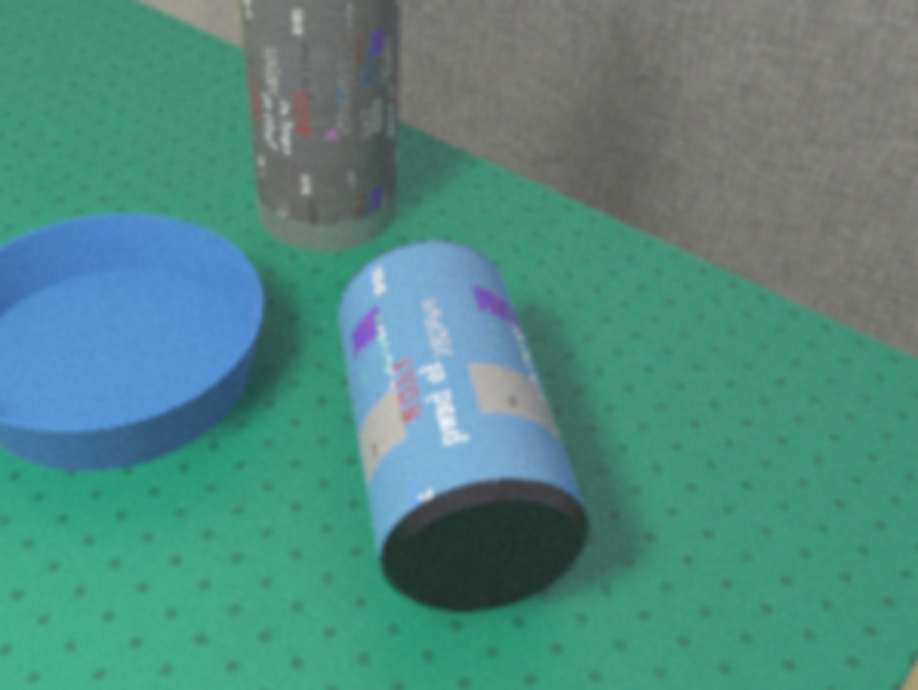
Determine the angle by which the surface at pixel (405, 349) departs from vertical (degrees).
61
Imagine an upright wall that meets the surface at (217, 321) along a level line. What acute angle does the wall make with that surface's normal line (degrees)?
1
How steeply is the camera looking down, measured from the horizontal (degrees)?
43
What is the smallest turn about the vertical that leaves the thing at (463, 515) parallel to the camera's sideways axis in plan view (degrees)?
79
